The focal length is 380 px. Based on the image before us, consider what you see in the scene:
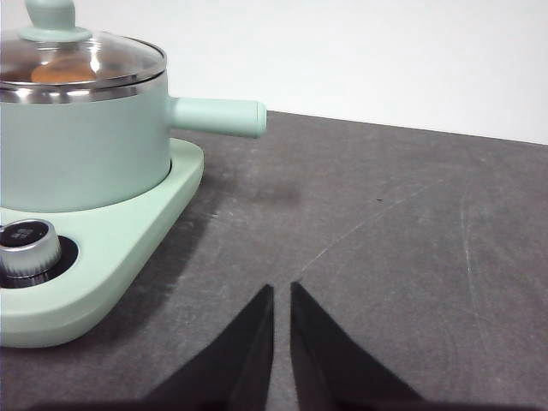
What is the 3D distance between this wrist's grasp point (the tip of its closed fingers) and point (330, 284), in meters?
0.208

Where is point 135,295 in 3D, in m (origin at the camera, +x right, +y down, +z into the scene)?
(-0.109, 0.069, 0.291)

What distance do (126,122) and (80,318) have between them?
13.5cm

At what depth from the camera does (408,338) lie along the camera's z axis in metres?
0.282

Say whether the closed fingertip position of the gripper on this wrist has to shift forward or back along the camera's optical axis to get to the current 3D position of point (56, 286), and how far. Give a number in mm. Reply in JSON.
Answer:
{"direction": "forward", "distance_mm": 94}

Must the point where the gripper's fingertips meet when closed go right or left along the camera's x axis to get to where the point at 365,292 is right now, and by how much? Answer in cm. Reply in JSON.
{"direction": "right", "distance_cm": 6.8}

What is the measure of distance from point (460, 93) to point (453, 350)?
20.75 inches

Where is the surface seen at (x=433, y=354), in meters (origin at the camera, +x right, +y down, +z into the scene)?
(0.107, 0.106, 0.271)

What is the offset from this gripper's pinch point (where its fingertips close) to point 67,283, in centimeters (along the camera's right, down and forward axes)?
(-12.2, 1.5, 9.6)

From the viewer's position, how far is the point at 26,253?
0.704ft

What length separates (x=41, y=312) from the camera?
8.01 inches

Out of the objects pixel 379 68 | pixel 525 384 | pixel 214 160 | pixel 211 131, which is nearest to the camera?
pixel 525 384

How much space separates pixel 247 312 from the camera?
101 mm

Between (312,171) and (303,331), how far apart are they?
0.426 metres

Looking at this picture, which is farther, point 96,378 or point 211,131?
point 211,131

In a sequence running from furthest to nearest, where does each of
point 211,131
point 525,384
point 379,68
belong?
point 379,68 > point 211,131 > point 525,384

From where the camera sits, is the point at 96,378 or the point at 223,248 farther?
the point at 223,248

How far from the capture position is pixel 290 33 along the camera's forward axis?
667mm

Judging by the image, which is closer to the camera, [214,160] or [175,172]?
[175,172]

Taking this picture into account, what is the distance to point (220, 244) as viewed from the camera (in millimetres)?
355

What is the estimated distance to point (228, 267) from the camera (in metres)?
0.329

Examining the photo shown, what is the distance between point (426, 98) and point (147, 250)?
57.9 centimetres

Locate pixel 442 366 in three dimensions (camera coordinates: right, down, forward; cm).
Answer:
(11.0, 11.0, 26.4)

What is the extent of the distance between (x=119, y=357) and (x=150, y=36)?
61.9cm

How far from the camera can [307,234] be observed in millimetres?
383

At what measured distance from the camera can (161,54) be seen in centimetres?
31.6

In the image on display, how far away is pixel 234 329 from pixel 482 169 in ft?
1.886
